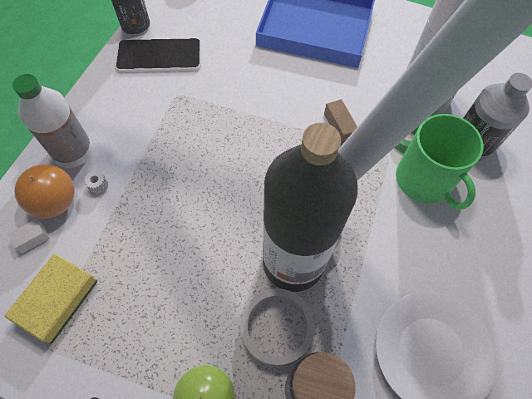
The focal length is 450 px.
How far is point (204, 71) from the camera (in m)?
0.77
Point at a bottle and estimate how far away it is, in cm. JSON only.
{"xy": [306, 208], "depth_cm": 38.6}
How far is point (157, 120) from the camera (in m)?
0.73
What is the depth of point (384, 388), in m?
0.56
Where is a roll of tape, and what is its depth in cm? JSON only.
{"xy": [290, 299], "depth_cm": 58.4}
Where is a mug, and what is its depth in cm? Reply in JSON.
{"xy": [445, 149], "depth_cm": 67.3}
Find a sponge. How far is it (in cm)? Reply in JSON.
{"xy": [51, 298], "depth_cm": 56.9}
